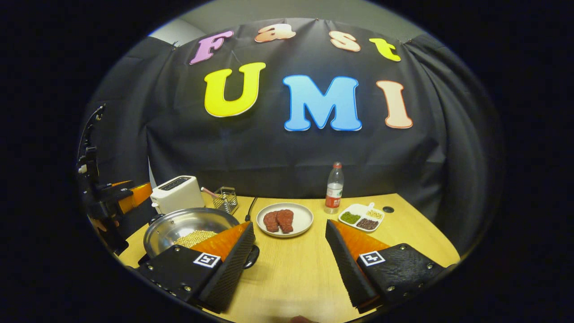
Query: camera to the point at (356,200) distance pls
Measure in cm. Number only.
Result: 59.6
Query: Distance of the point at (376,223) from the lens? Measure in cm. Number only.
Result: 39.3
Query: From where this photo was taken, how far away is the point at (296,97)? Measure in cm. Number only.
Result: 56.8
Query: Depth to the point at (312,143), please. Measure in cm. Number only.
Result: 60.9
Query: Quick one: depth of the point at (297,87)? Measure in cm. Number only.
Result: 55.8
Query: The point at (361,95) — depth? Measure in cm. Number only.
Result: 52.8
